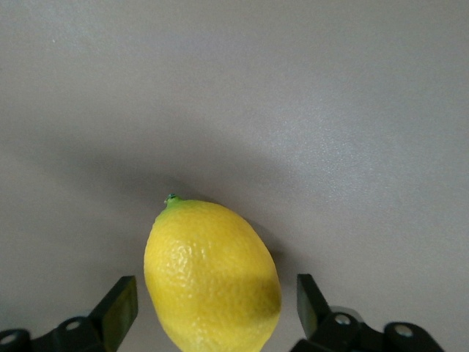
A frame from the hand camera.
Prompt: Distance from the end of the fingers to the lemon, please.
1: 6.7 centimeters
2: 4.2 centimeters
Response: 2

